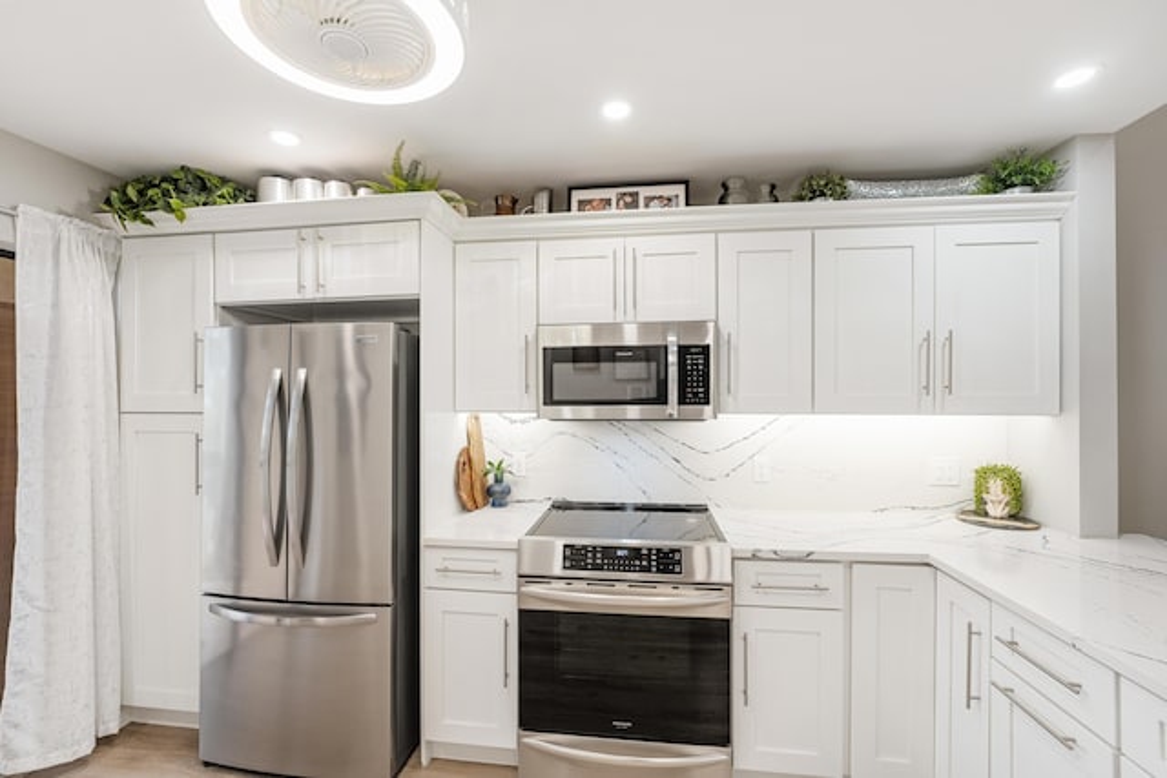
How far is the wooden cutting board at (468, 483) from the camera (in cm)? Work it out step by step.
Edges: (460, 448), (471, 511)
True span ≈ 30.9 cm
Span in the image = √((471 − 460)² + (511 − 448)²) = 64 px
Focal length ≈ 540 px
Depth = focal length × true span / span in the image = 540 × 30.9 / 64 = 260.7 cm
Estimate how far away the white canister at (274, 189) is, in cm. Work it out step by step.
Edges: (256, 189), (293, 189)
True span ≈ 15.8 cm
Span in the image = 293 − 256 = 37 px
Depth = focal length × true span / span in the image = 540 × 15.8 / 37 = 230.6 cm
